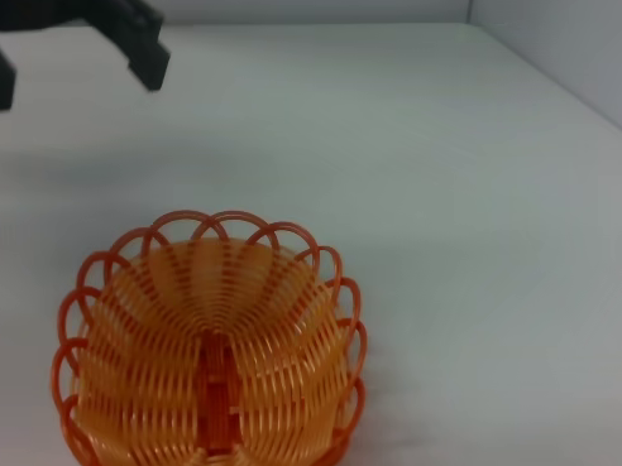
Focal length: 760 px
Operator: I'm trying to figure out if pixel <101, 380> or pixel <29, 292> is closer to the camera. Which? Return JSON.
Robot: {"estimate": "pixel <101, 380>"}
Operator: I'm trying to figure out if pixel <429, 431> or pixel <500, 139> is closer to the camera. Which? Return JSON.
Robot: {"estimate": "pixel <429, 431>"}
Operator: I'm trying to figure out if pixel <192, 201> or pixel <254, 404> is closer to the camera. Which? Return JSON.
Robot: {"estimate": "pixel <254, 404>"}
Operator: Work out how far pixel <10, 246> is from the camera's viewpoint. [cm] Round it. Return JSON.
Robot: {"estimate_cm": 42}
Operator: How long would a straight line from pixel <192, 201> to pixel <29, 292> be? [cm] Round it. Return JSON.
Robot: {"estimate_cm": 12}
